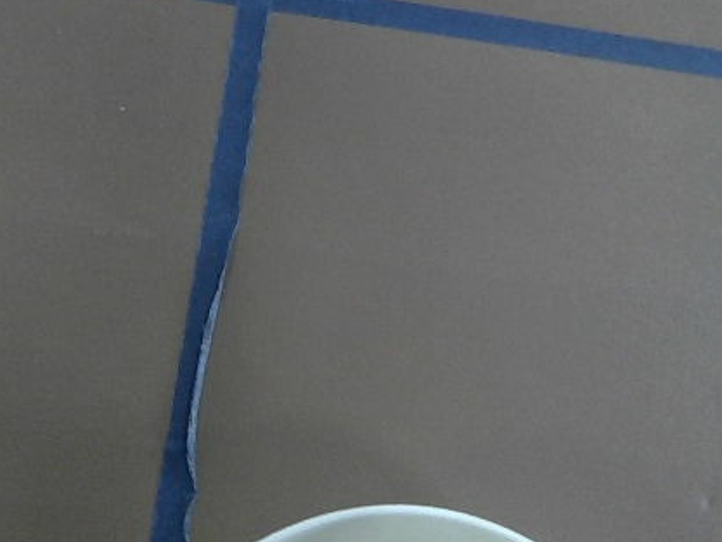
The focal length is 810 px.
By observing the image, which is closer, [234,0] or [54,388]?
[54,388]

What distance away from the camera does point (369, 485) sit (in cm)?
21.1

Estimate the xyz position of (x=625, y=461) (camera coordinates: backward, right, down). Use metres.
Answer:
(-0.223, 0.073, 0.052)

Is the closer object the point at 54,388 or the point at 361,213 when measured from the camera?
the point at 54,388

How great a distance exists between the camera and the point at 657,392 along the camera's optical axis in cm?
23.0

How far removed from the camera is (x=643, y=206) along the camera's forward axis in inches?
9.69

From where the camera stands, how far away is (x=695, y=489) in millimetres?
223

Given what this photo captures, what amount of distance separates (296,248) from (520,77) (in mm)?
90

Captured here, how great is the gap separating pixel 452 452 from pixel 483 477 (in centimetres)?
1.0

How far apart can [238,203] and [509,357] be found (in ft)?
0.288

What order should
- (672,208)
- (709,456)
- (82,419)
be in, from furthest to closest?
(672,208) > (709,456) > (82,419)

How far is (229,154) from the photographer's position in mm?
232

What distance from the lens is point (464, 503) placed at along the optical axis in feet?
0.699

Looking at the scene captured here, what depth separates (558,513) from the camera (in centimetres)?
21.6

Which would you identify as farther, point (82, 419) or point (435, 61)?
point (435, 61)

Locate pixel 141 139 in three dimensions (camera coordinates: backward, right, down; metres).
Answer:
(-0.229, -0.063, -0.038)

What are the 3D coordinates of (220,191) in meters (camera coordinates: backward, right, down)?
(-0.228, -0.040, -0.023)

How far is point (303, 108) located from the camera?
23.9 cm

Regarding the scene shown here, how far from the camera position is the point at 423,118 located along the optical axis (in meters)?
0.244

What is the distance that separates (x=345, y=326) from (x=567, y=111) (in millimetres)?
97

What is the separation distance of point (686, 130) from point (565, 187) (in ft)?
0.149

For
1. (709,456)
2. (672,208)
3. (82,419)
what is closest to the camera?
(82,419)
